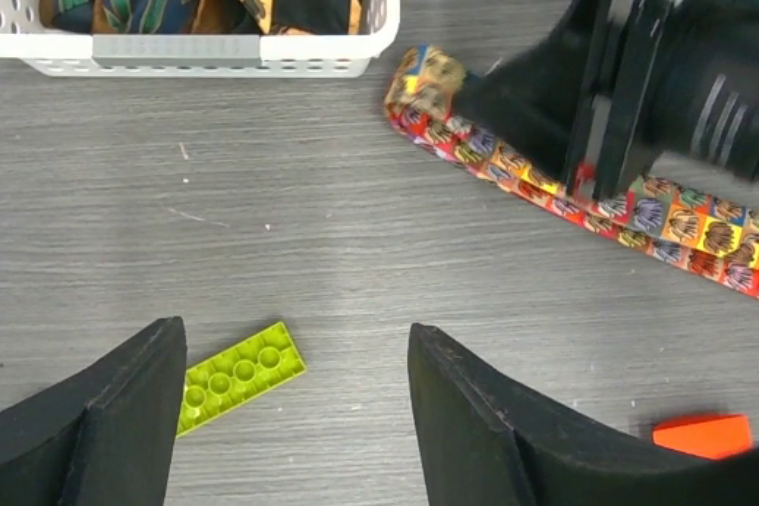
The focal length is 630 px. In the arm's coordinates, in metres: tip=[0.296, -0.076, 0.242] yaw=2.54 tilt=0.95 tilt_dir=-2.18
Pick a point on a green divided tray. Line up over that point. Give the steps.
Green divided tray: at (260, 363)
Spot straight below the gripper: (295, 313)
Gap right in the picture ≈ -0.021 m
Gap up in the picture ≈ -0.028 m
Picture right, in the arm's axes = (cos(yaw), sin(yaw)) = (cos(2.54), sin(2.54)) = (-0.824, 0.566)
Picture up, in the arm's axes = (-sin(yaw), cos(yaw)) = (-0.566, -0.824)
Move = gap right · picture right + gap up · picture up = -0.021 · (-0.824, 0.566) + (-0.028) · (-0.566, -0.824) = (0.033, 0.011) m
New position = tip + move = (0.296, -0.076) + (0.033, 0.011) = (0.329, -0.065) m
Distance to move = √(0.033² + 0.011²) = 0.035 m
Lined up to begin with (within 0.02 m)? 0.035 ≥ 0.02, so no
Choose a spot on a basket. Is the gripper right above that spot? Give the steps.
Basket: at (0, 28)
Spot straight below the gripper: (295, 313)
Gap right in the picture ≈ -0.153 m
Gap up in the picture ≈ 0.149 m
Picture right, in the arm's axes = (cos(yaw), sin(yaw)) = (cos(2.54), sin(2.54)) = (-0.824, 0.566)
Picture up, in the arm's axes = (-sin(yaw), cos(yaw)) = (-0.566, -0.824)
Move = gap right · picture right + gap up · picture up = -0.153 · (-0.824, 0.566) + 0.149 · (-0.566, -0.824) = (0.042, -0.209) m
New position = tip + move = (0.296, -0.076) + (0.042, -0.209) = (0.338, -0.285) m
Distance to move = √(0.042² + (-0.209)²) = 0.213 m
Lined up (within 0.02 m)? 0.213 ≥ 0.02, so no
